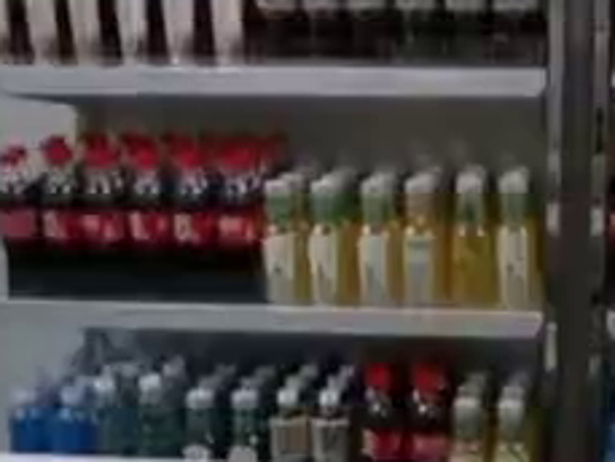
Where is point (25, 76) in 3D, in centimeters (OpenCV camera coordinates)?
(-40.7, -22.6, 151.3)

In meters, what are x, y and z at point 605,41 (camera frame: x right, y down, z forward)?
(0.393, -0.254, 1.154)

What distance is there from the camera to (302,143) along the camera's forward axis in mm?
1712

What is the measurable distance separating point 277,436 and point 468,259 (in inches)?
16.37

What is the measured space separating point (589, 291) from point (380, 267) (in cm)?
33.8

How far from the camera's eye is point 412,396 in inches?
55.68

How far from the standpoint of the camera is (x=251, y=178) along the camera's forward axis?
4.788 feet

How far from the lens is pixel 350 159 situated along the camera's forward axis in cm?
169.1

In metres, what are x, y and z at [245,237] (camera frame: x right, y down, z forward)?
(-0.087, 0.013, 1.454)

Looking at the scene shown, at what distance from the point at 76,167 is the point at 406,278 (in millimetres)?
549

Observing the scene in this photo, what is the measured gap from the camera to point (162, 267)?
1.51 meters

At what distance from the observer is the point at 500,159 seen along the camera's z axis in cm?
162.5

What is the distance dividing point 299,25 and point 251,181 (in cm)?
24.8

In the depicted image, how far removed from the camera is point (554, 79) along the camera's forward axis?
46.21 inches

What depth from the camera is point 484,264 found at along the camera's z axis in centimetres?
134.3

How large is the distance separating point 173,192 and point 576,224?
2.097ft

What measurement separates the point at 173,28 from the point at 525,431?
81.7 centimetres

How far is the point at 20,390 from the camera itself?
161.2cm
